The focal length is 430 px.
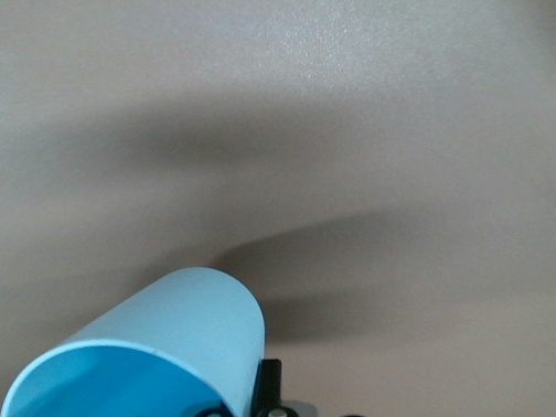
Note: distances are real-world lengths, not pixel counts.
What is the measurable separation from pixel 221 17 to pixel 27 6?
82mm

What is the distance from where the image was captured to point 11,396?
11.9 centimetres

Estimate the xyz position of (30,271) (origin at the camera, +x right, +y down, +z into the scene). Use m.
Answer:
(-0.126, 0.032, 0.217)

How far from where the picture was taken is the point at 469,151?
0.648ft

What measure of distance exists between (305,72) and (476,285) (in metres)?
0.137

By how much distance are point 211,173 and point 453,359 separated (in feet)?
0.536

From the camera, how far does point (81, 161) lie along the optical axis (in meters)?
0.202

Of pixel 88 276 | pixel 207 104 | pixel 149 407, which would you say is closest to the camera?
pixel 149 407

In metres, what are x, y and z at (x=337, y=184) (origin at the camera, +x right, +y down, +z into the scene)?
(0.028, -0.011, 0.203)

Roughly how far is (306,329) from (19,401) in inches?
5.37

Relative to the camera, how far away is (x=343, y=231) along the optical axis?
0.686ft

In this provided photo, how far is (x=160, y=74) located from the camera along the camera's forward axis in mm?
190

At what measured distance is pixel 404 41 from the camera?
185 mm

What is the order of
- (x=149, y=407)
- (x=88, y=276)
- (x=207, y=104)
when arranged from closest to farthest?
(x=149, y=407)
(x=207, y=104)
(x=88, y=276)

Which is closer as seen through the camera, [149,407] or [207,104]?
[149,407]

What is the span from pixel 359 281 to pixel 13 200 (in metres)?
0.174

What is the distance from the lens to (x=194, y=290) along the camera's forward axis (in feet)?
0.499

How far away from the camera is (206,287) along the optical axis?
159mm

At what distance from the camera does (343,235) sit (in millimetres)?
210

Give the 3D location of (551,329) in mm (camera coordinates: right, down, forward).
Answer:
(147, 65, 222)

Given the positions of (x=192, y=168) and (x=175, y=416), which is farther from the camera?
(x=192, y=168)

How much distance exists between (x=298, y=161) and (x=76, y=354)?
0.394 ft
